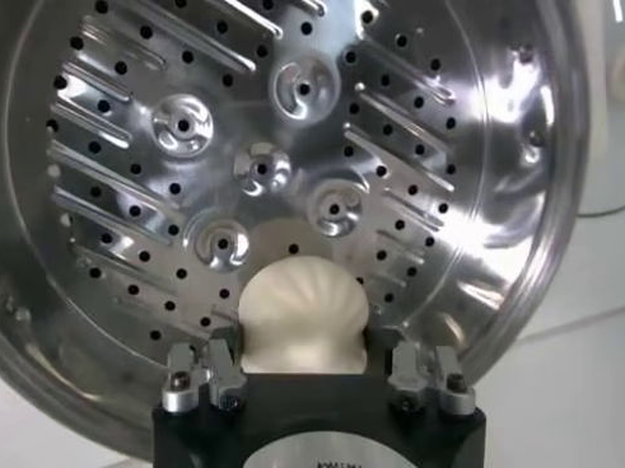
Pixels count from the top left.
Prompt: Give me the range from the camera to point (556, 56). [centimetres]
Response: 19.9

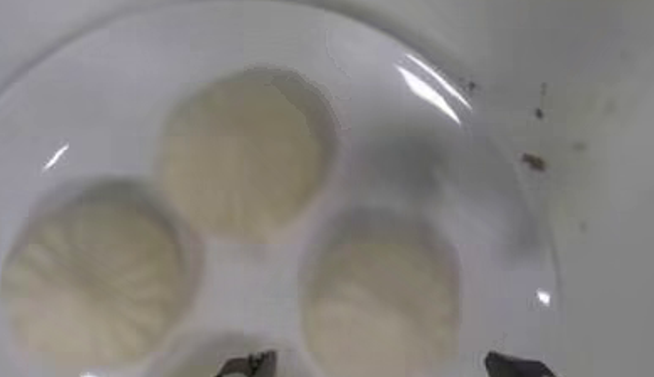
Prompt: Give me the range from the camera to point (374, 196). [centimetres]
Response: 30.5

